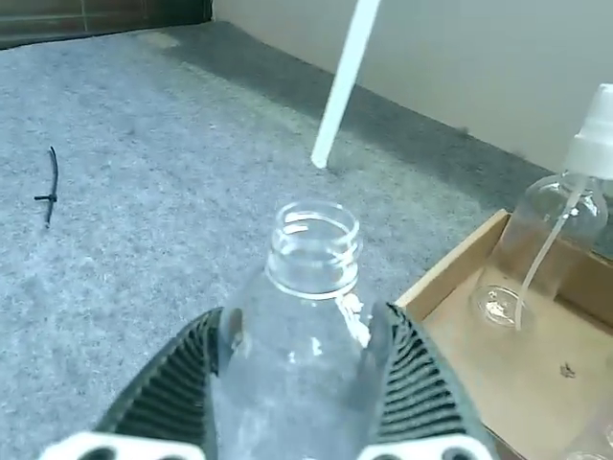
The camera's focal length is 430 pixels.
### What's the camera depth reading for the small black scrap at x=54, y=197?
31.7 cm

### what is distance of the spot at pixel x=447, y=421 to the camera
8.0 cm

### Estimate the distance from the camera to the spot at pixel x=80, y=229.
29.6 cm

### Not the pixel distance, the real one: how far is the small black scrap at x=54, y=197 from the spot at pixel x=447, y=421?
32.6 cm

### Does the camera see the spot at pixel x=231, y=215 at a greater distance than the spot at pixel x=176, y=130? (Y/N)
N

